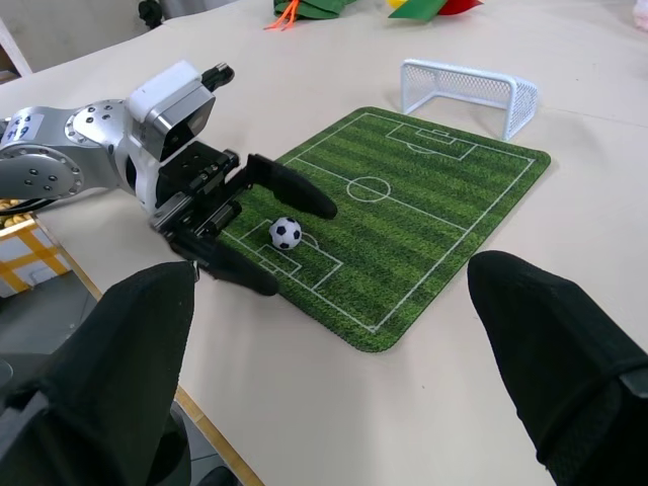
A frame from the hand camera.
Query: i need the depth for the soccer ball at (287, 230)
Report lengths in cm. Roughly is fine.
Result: It's roughly 28 cm from the lens.
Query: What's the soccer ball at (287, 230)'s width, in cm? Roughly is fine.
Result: About 2 cm.
